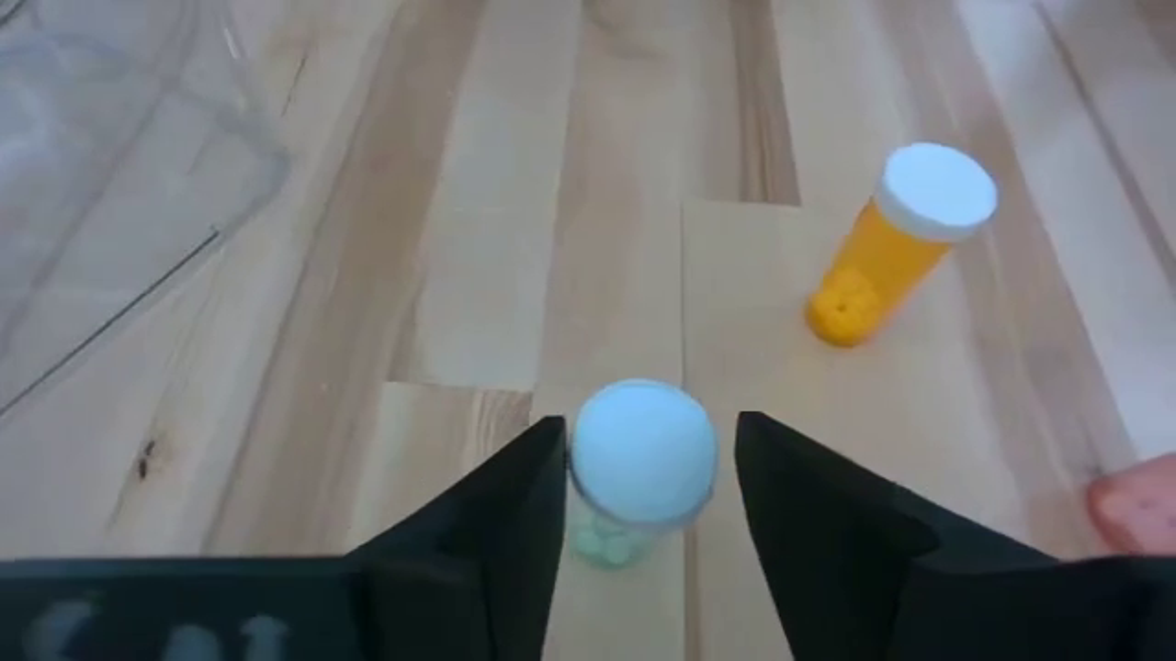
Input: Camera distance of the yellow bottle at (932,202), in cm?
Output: 13.6cm.
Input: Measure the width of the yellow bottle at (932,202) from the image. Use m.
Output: 0.023m.
